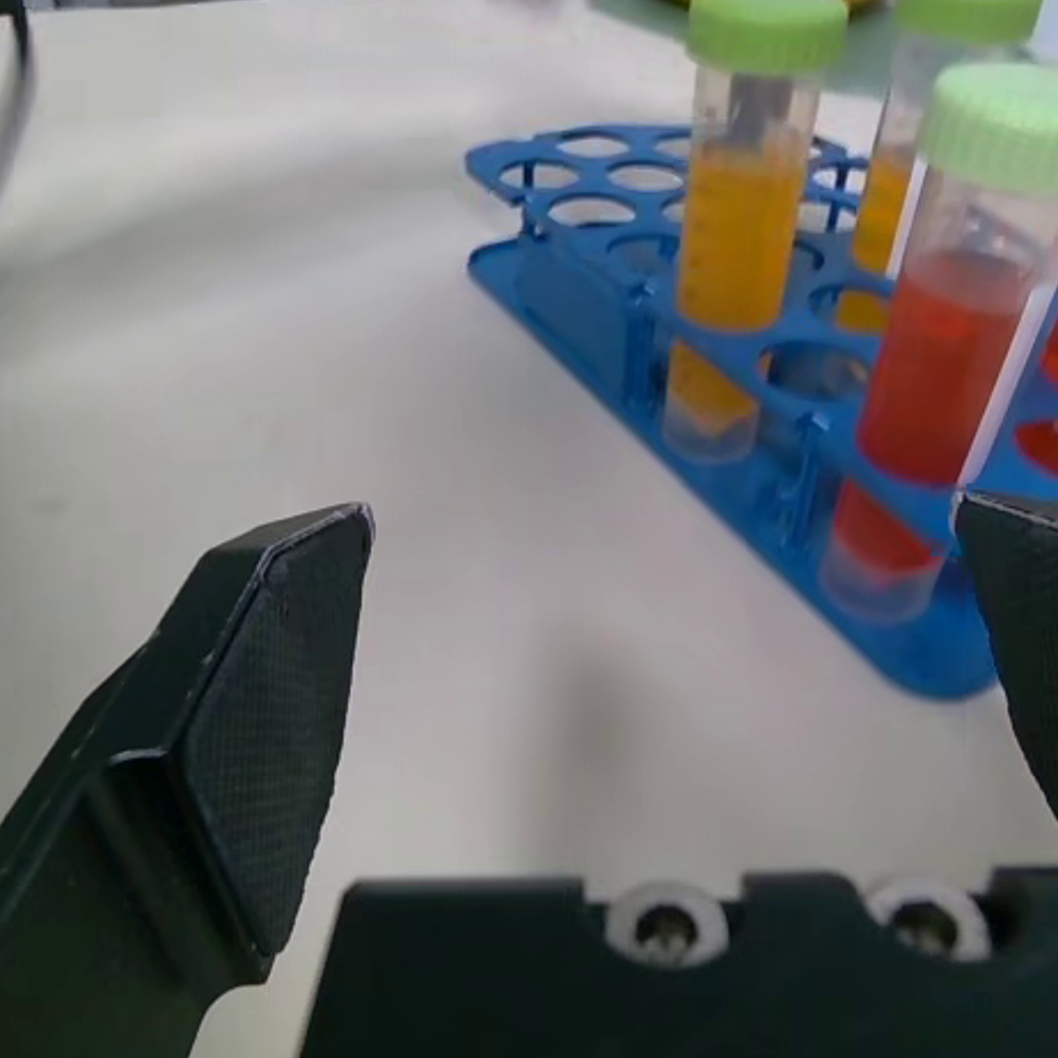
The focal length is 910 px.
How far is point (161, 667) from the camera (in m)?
0.066
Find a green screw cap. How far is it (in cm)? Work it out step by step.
Pixel: (761, 28)
Edge pixels: (691, 24), (844, 35)
Size in the image = √((844 − 691)² + (35 − 24)²) = 153 px
Physical size ≈ 3.3 cm
Depth = focal length × physical size / size in the image = 910 × 3.3 / 153 = 19.6 cm
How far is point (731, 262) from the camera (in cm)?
21.7
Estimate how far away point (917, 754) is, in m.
0.182
